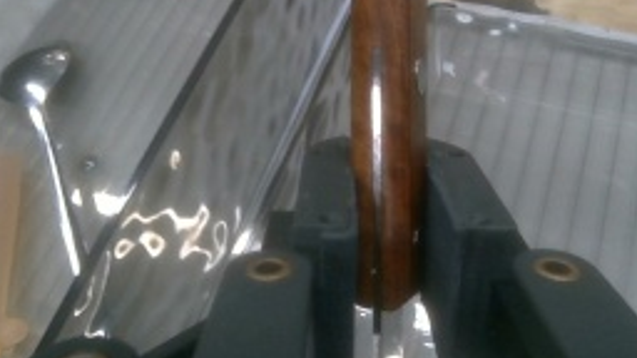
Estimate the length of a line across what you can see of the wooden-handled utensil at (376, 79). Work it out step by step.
True span ≈ 1.1 cm
Endpoints: (352, 79), (419, 79)
Span in pixels = 419 - 352 = 67 px
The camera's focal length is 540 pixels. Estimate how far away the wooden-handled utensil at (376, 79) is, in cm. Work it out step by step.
Distance from the camera = focal length * true span / span in pixels = 540 * 1.1 / 67 = 8.9 cm
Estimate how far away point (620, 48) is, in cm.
22.7
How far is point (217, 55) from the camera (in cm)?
15.8
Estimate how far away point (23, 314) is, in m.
0.201
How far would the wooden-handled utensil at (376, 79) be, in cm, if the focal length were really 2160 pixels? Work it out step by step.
Distance from the camera = focal length * true span / span in pixels = 2160 * 1.1 / 67 = 35.5 cm
